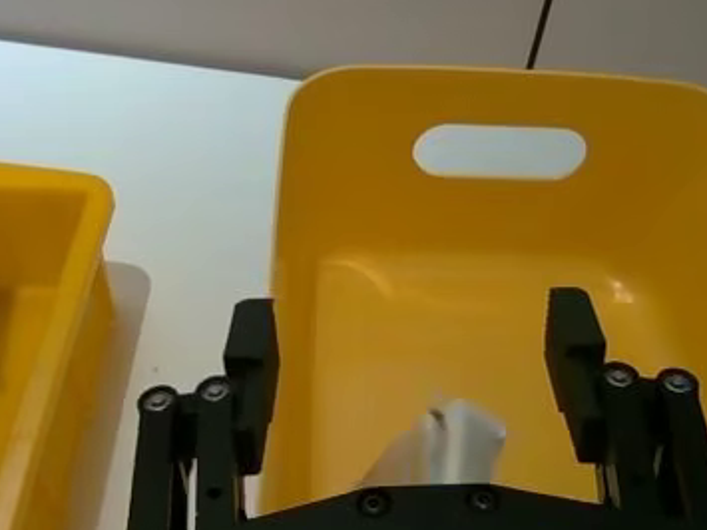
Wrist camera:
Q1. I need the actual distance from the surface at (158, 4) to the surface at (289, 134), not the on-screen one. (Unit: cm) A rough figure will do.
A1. about 23cm

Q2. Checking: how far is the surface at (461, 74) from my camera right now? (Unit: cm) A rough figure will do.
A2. about 33cm

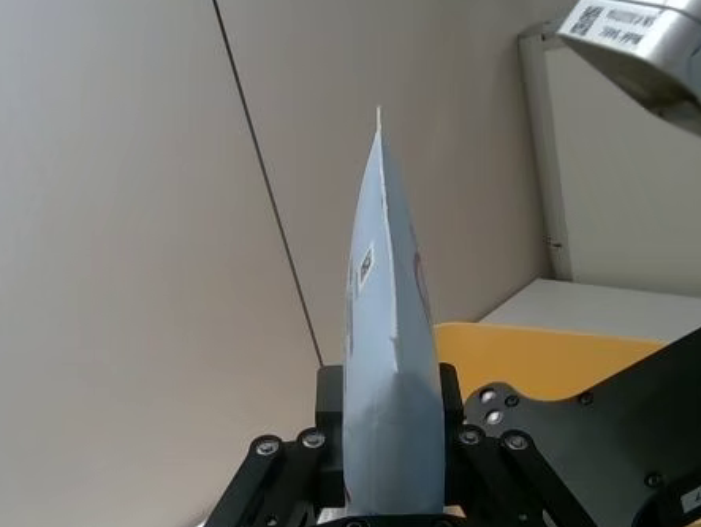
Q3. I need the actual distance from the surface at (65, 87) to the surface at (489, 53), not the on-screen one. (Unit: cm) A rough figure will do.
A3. about 60cm

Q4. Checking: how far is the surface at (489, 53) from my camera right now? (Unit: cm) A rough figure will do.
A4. about 90cm

